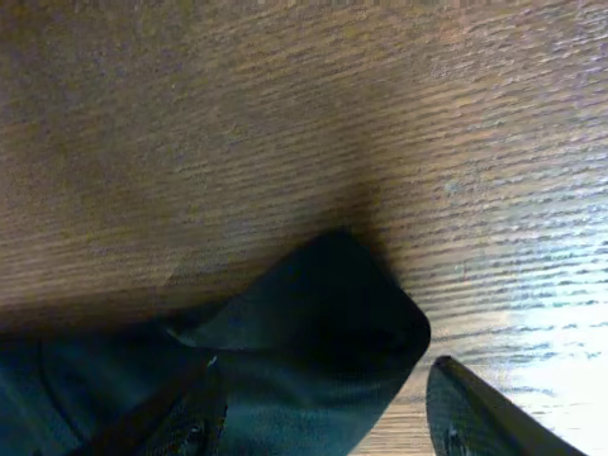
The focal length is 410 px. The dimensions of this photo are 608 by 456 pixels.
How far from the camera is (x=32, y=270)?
0.152 m

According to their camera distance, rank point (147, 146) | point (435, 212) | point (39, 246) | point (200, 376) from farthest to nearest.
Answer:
point (39, 246) > point (147, 146) > point (435, 212) > point (200, 376)

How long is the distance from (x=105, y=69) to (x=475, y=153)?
0.349ft

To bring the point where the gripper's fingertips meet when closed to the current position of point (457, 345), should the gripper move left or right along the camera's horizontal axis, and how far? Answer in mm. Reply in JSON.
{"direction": "right", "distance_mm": 38}

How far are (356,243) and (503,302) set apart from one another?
0.041m

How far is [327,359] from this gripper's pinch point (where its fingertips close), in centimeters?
2.2

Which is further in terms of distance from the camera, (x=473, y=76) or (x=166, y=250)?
(x=166, y=250)

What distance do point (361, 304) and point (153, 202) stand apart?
2.77 inches

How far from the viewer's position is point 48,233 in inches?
5.70

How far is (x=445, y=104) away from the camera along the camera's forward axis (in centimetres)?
9.7

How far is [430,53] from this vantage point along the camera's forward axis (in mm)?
95

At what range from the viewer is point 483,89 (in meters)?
0.094

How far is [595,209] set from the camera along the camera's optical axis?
0.093 m

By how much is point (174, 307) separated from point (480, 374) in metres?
0.096

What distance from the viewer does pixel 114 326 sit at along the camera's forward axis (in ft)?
0.481

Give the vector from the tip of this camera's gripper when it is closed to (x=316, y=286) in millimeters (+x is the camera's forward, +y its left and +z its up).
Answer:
(20, 1, 18)

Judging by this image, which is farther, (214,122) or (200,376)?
(214,122)

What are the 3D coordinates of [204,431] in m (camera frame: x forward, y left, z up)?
(0.086, 0.020, -0.042)

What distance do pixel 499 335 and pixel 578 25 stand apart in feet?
0.250

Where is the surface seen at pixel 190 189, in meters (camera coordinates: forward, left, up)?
(0.124, 0.033, 0.011)

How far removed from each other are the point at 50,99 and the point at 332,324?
0.364 ft

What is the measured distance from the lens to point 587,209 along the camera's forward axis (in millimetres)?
93

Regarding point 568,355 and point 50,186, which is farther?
point 50,186

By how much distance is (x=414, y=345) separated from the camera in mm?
109

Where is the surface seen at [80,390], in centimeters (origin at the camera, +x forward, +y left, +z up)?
(15.2, 8.1, -5.9)

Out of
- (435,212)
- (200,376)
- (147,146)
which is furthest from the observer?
(147,146)

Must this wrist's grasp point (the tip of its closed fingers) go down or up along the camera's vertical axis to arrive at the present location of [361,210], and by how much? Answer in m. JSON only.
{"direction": "up", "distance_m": 0.039}
